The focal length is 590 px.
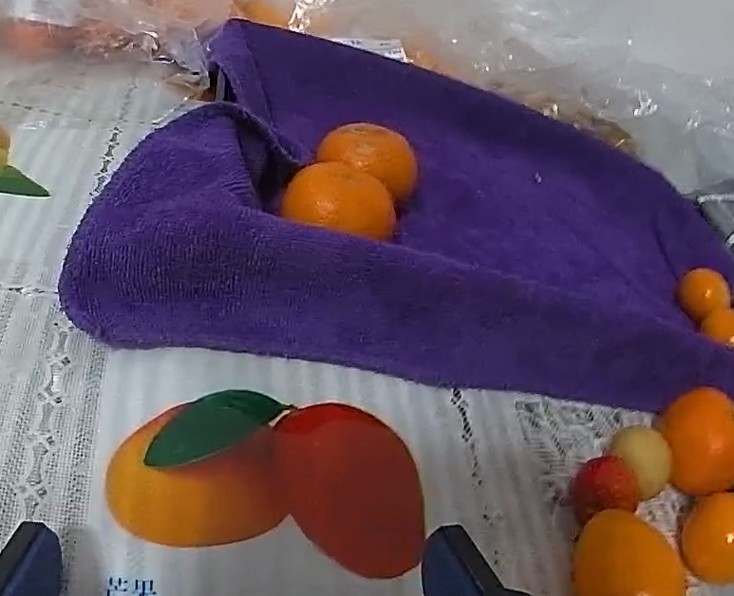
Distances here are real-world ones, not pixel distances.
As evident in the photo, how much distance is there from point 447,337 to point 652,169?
0.312 metres

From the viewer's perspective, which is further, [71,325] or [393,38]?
[393,38]

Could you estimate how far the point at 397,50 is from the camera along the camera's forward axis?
0.362 metres

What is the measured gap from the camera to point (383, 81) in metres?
0.329

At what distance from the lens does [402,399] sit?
17.8cm

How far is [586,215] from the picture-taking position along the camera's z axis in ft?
1.152

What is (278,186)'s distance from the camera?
0.219 meters

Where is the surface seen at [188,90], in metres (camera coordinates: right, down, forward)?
(-0.089, -0.112, 0.286)

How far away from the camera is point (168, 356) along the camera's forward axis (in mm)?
156

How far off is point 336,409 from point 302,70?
0.706 feet

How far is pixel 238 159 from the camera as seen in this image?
17.4 cm

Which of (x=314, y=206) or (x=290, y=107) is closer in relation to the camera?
(x=314, y=206)

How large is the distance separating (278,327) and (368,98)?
20.4 cm

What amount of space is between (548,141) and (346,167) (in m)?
0.221

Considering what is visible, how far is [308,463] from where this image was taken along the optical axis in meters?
0.147

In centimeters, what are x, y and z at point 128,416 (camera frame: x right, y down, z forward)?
(-6.0, 2.9, 13.7)

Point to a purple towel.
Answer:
(490, 253)
